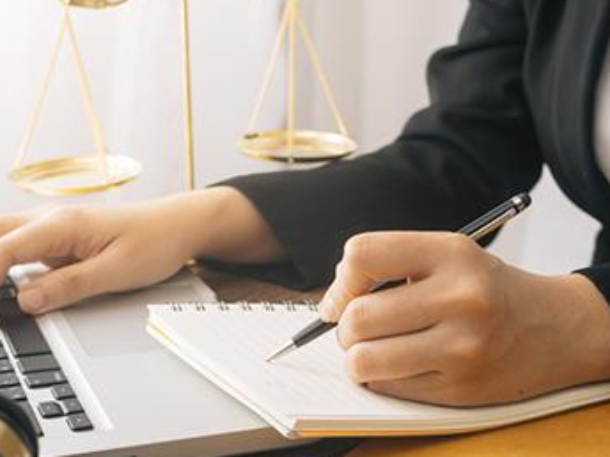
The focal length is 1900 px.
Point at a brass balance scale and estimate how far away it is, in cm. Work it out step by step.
Location: (247, 144)
Edge pixels: (27, 130), (321, 66)
Size in pixels = √((321 − 27)² + (130 − 66)²) = 301 px
True size ≈ 17.7 cm
Distance from the camera = focal length × true size ÷ size in pixels = 1900 × 17.7 ÷ 301 = 111.7 cm
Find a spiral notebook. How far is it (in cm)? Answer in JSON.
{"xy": [321, 374], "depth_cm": 77.6}
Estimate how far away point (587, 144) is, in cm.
103.4
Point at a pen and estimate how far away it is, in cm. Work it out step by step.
Location: (469, 231)
Edge pixels: (265, 360), (527, 197)
Size in pixels = √((527 − 265)² + (360 − 197)²) = 309 px
True size ≈ 13.3 cm
Distance from the camera = focal length × true size ÷ size in pixels = 1900 × 13.3 ÷ 309 = 81.8 cm
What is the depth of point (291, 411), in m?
0.73
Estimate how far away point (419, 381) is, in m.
0.76
